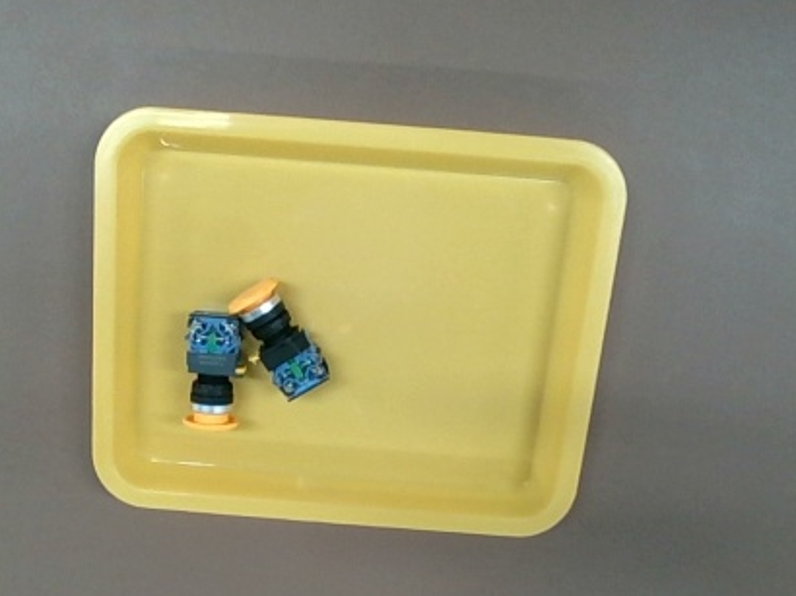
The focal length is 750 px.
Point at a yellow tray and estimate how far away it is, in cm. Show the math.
Location: (443, 259)
Edge pixels: (94, 303), (600, 342)
Span in the image = √((600 − 94)² + (342 − 303)²) = 508 px
Real span ≈ 33.2 cm
Depth = focal length × real span / span in the image = 750 × 33.2 / 508 = 49.0 cm
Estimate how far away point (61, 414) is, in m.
0.541
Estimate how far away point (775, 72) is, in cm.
47.2
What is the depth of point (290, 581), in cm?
56.7
